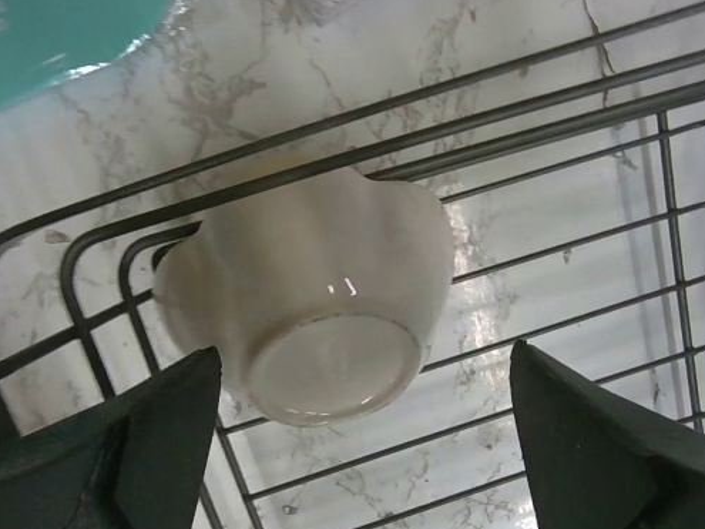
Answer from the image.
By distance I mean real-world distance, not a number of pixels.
distance from the spot at 375,131 to the spot at 571,250 is roughly 3.8 in
The spot at 418,297 and the spot at 416,230 are 0.8 in apart.
In this image, the depth of the spot at 51,117 is roughly 8.1 in.
The estimated depth of the spot at 416,230 from the camera is 6.5 in.
